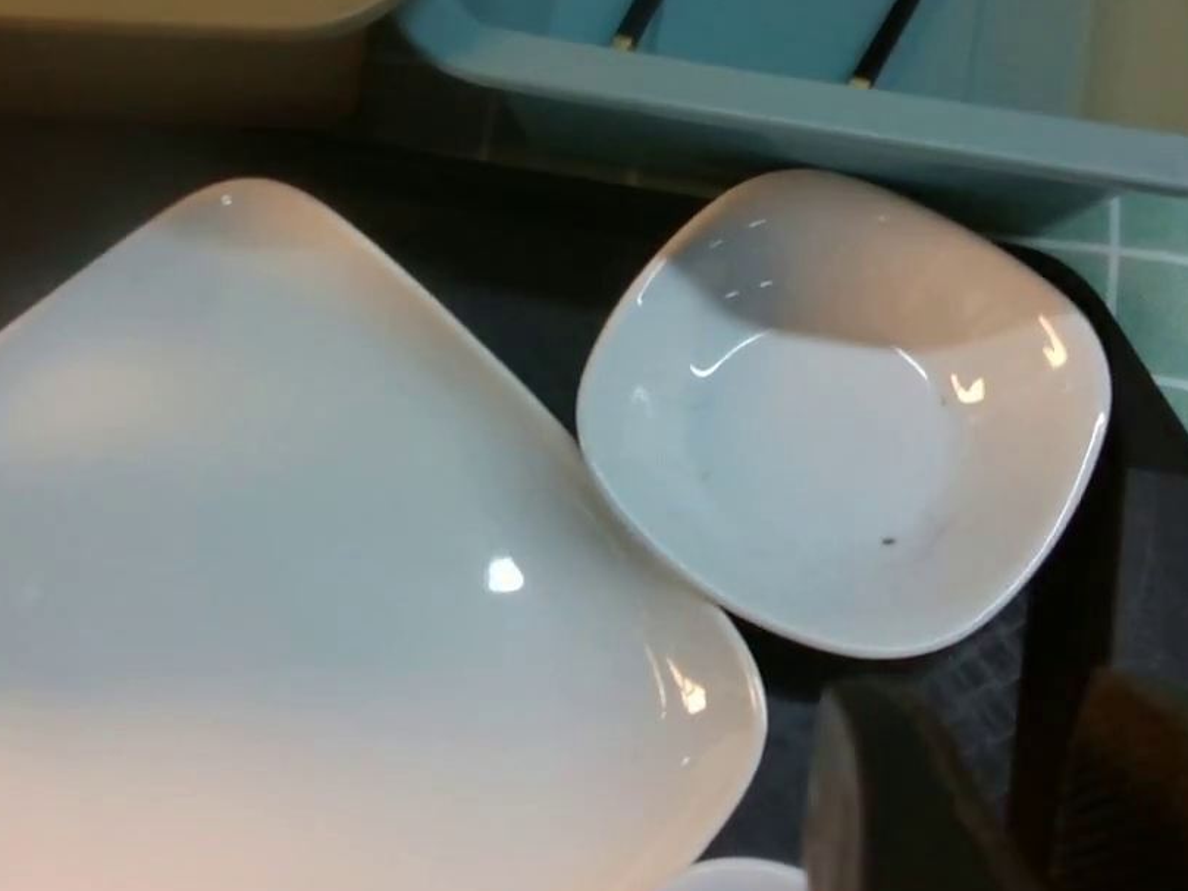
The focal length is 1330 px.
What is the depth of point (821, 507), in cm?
36.5
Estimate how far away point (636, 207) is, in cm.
40.1
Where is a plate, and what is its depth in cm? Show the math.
Position in the image: (848, 397)
Edge pixels: (644, 271), (1043, 556)
Size in pixels = sqrt((1043 - 644)**2 + (556 - 271)**2) = 490 px
Physical size ~ 12.6 cm
Distance = focal length * physical size / size in pixels = 1330 * 12.6 / 490 = 34.2 cm
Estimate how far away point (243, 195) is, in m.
0.403
